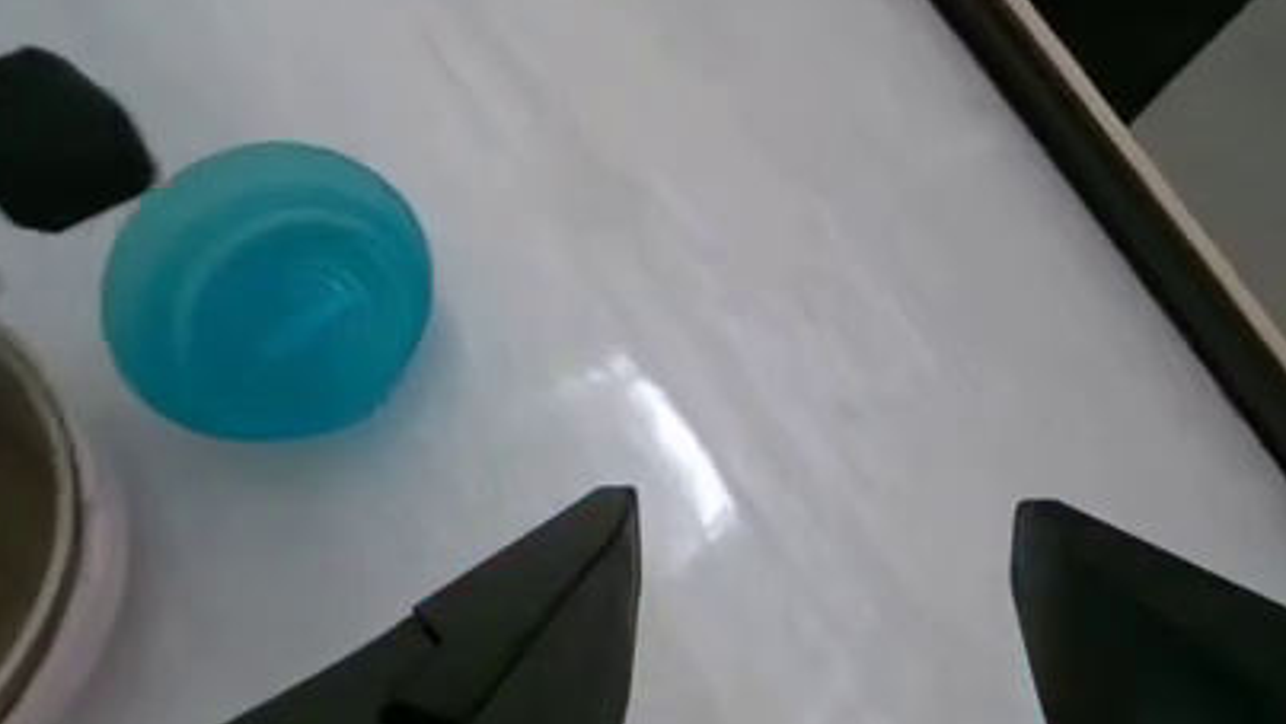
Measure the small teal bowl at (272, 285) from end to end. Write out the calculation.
True span ≈ 11.9 cm
Edges: (266, 145), (266, 441)
Apparent span = 441 − 145 = 296 px
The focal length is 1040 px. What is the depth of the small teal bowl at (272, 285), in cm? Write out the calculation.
Depth = focal length × true span / apparent span = 1040 × 11.9 / 296 = 41.8 cm
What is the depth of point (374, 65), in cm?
47.1
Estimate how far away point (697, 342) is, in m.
0.45
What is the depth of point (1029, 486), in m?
0.44
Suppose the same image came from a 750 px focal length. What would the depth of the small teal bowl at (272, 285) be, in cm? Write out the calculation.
Depth = focal length × true span / apparent span = 750 × 11.9 / 296 = 30.2 cm
